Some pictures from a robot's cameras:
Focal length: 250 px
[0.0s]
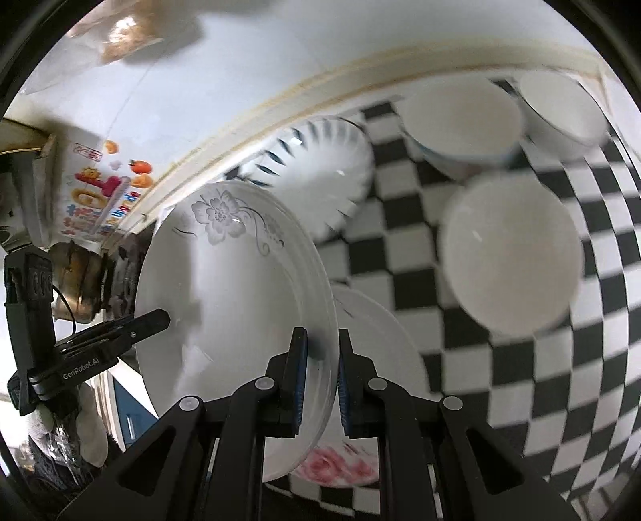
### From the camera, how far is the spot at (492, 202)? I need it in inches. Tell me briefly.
It's roughly 5.6 in from the lens.

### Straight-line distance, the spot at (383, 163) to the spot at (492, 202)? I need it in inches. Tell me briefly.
approx 5.4 in

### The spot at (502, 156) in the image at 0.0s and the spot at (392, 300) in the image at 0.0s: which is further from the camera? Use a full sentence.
It would be the spot at (392, 300) in the image at 0.0s.

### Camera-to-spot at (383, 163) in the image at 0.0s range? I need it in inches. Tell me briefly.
Around 9.8 in.

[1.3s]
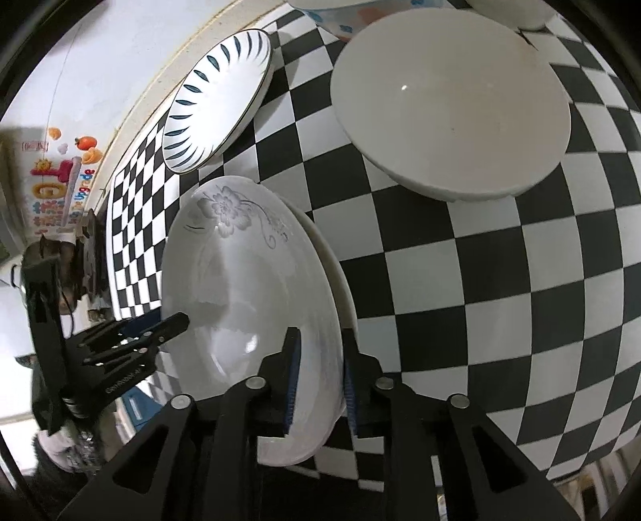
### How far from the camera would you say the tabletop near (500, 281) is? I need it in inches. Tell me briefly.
Its depth is about 4.5 in.

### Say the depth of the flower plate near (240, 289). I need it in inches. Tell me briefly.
It's about 6.6 in away.

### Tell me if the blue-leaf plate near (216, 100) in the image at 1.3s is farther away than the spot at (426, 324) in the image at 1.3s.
Yes.

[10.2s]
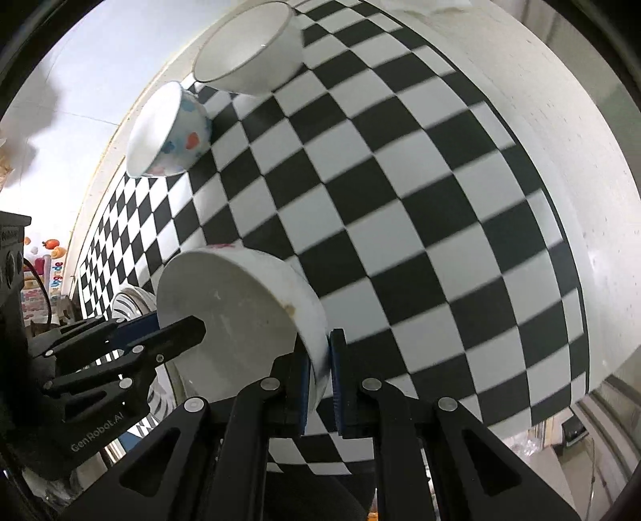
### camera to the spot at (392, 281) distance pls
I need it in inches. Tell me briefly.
Roughly 6.3 in from the viewpoint.

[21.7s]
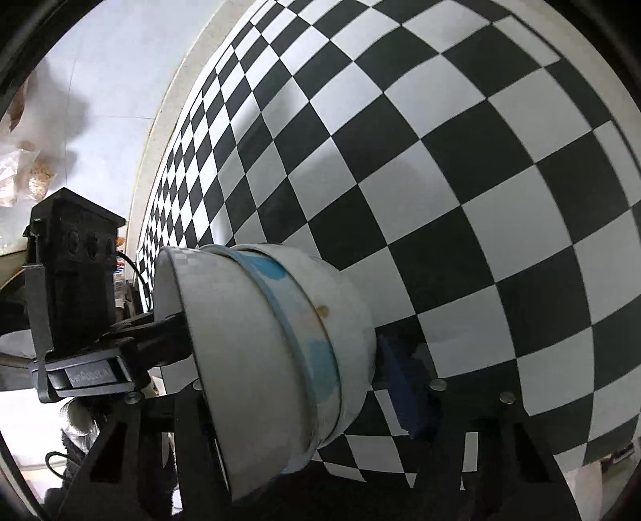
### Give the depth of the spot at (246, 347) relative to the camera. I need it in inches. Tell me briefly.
The camera is 2.9 in from the spot at (246, 347).

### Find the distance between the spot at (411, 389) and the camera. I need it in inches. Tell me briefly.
It's about 3.0 in away.

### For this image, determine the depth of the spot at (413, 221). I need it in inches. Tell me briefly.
Roughly 4.1 in from the viewpoint.

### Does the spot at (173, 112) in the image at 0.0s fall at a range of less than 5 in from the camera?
No.

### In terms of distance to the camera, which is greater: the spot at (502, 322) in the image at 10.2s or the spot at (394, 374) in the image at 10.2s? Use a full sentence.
It would be the spot at (394, 374) in the image at 10.2s.

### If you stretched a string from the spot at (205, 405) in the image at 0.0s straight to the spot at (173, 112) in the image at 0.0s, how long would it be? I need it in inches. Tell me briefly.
About 17.4 in, straight-line.

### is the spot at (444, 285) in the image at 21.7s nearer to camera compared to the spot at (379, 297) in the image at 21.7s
Yes.

